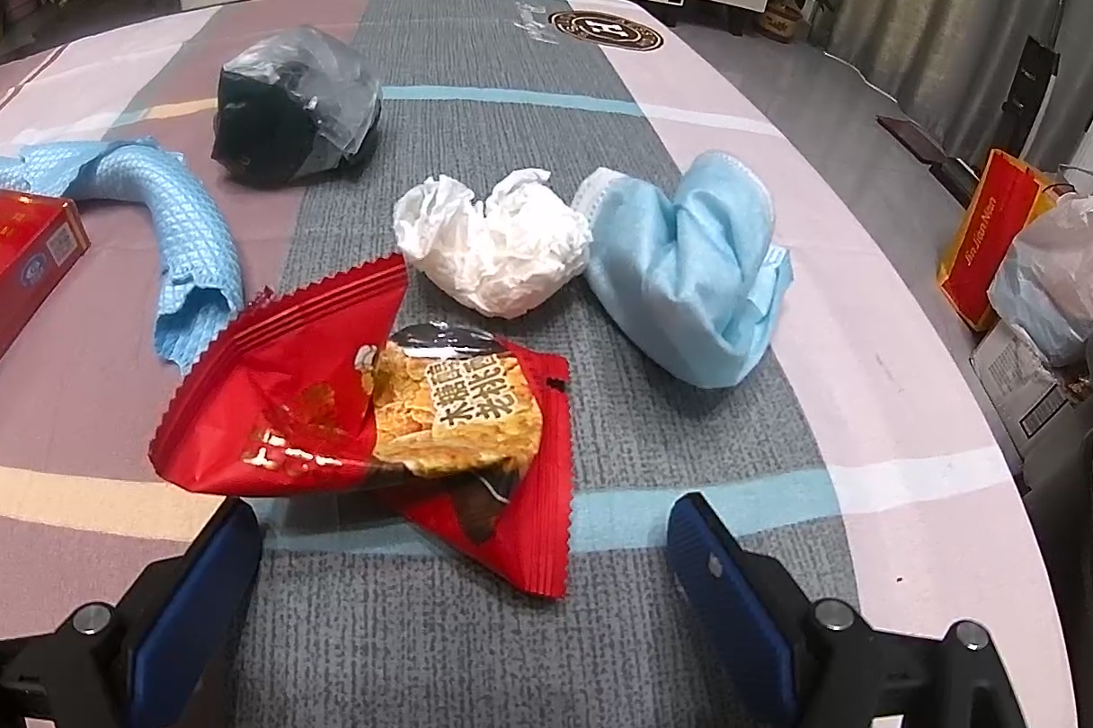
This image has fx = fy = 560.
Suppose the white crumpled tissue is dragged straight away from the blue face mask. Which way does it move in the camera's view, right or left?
left
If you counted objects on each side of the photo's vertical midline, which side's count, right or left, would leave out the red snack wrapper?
right
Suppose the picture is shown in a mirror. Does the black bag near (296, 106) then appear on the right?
yes
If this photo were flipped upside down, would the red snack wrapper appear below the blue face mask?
no
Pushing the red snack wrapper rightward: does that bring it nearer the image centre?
yes
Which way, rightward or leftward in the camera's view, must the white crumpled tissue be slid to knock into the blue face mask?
rightward
